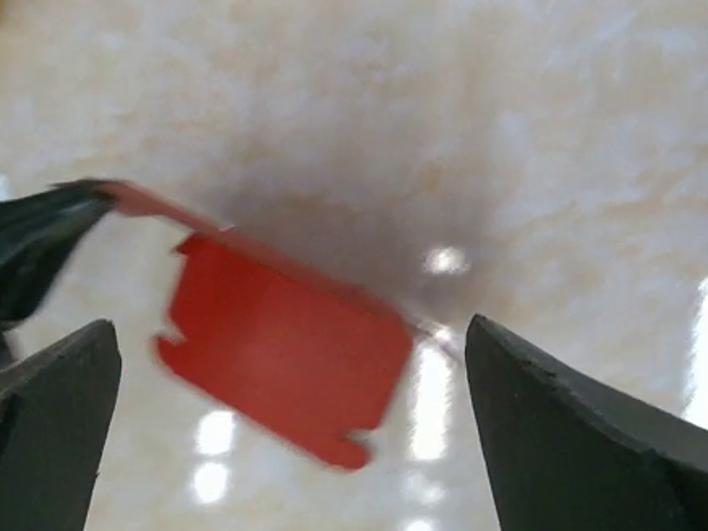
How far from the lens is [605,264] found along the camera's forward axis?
1.120 feet

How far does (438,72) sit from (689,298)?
0.179 metres

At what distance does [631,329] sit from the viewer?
0.339 m

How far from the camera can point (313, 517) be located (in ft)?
1.284

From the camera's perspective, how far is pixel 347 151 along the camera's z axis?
38.1 cm

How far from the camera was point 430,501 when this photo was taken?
1.216 ft

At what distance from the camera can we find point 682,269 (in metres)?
0.331

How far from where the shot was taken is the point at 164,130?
1.371ft

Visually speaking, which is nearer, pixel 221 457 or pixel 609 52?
pixel 609 52

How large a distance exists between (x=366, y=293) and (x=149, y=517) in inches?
8.57

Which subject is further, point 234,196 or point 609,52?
point 234,196

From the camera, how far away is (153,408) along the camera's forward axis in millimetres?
424

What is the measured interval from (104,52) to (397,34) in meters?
0.211

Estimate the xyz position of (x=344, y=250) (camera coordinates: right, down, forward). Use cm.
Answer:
(-0.6, -0.9, 38.3)

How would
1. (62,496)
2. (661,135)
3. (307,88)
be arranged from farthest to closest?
(307,88), (661,135), (62,496)

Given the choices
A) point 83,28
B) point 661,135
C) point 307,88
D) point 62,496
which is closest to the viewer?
point 62,496

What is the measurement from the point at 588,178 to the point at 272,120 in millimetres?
188

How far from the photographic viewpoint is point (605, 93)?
1.114ft

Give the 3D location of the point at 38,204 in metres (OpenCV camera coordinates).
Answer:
(-0.142, -0.027, 0.275)

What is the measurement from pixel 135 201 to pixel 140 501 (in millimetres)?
237

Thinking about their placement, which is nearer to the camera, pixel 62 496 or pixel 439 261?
pixel 62 496

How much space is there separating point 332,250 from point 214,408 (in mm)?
131

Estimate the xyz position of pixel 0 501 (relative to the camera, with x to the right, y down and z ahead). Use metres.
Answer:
(-0.049, 0.033, 0.085)
